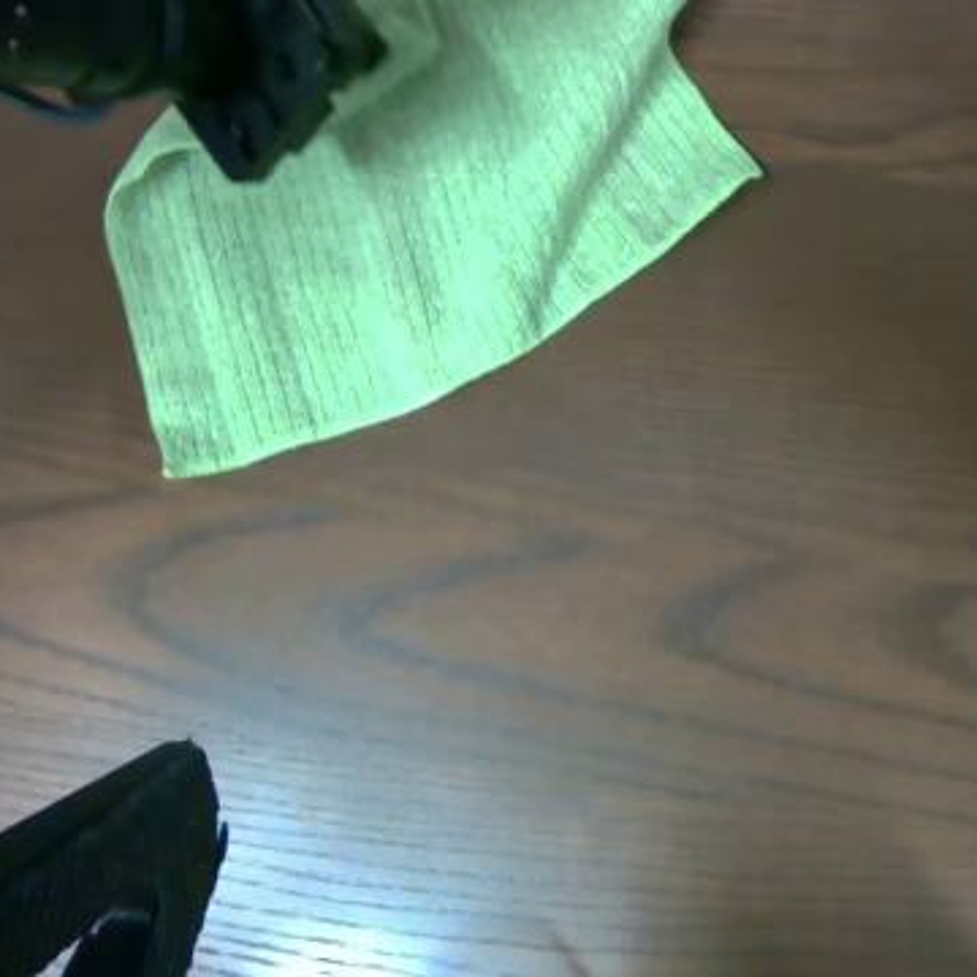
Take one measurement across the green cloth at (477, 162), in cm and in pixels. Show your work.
Actual span ≈ 27.5 cm
Opposite edges: (137, 339), (674, 60)
Apparent span = sqrt((674 - 137)^2 + (339 - 60)^2) = 605 px
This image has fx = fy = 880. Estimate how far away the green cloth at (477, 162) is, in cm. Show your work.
Distance = focal length * actual span / apparent span = 880 * 27.5 / 605 = 40.0 cm
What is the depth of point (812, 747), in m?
0.35
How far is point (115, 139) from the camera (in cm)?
41.2
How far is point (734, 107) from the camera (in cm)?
40.5
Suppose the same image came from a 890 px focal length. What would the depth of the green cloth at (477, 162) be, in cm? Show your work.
Distance = focal length * actual span / apparent span = 890 * 27.5 / 605 = 40.5 cm
